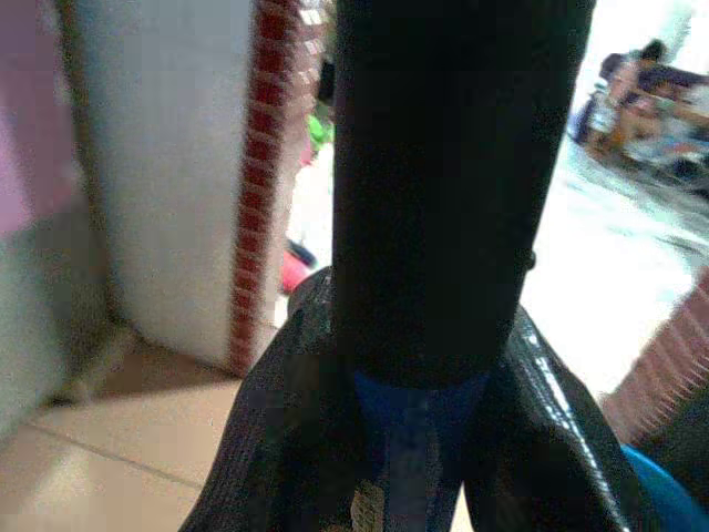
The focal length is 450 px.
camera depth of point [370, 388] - 61 millimetres.
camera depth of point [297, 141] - 884 millimetres.
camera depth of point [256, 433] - 57 millimetres.
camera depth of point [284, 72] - 717 millimetres.
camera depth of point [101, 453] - 902 millimetres.
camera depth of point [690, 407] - 877 millimetres.
